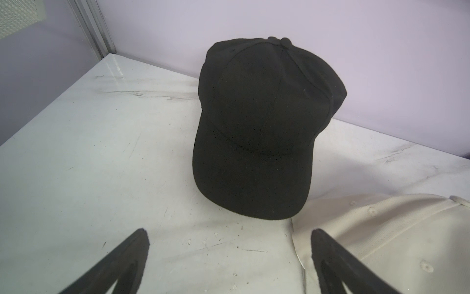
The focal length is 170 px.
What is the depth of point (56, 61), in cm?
30.5
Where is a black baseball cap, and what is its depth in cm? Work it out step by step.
Location: (261, 127)
Edge pixels: (225, 208), (289, 40)
Span in the image = √((289 − 225)² + (208 − 40)²) = 180 px
Actual span ≈ 22.1 cm
Distance = focal length × actual span ÷ span in the image = 170 × 22.1 ÷ 180 = 20.9 cm
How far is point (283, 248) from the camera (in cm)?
21.5
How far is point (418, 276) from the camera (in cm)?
14.2
